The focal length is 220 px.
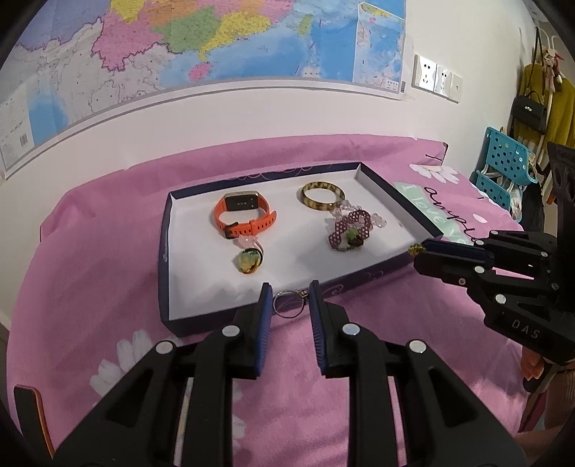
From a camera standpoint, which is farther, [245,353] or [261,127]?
[261,127]

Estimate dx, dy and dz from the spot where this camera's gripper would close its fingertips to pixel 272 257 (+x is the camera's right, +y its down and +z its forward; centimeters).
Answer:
(-1.7, -0.9, 9.4)

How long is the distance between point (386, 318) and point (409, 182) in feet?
0.933

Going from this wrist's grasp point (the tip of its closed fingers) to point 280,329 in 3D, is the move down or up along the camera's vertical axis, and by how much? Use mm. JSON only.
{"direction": "down", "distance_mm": 45}

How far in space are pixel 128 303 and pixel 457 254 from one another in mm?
283

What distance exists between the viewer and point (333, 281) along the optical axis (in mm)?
171

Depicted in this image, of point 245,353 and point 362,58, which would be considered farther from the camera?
point 362,58

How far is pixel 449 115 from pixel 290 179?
58.1 centimetres

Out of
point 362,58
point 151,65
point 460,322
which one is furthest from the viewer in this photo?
point 362,58

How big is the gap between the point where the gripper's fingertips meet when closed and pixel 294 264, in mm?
89

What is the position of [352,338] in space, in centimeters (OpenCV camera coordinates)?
(2.3, 3.9, 7.3)

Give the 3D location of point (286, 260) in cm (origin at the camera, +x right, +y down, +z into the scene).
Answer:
(-0.2, 2.9, 22.2)

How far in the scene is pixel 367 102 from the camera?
1.262ft

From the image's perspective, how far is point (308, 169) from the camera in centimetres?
31.6

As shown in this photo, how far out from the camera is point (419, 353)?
61 millimetres

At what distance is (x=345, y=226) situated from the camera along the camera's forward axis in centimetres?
24.4

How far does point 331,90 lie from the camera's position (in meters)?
0.348

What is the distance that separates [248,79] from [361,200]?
0.866 ft

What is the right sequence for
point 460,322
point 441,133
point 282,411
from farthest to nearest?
point 441,133 > point 460,322 > point 282,411

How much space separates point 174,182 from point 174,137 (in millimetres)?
77

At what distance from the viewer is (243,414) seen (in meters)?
0.113

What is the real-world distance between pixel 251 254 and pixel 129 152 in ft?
0.956

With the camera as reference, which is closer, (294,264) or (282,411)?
(282,411)

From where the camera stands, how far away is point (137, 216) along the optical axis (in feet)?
0.861

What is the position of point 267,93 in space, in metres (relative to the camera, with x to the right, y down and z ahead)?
(-0.036, -0.233, 0.318)

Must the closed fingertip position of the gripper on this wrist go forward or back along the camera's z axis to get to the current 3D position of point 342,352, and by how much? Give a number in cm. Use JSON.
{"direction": "back", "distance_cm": 6.0}

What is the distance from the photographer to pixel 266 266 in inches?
8.51
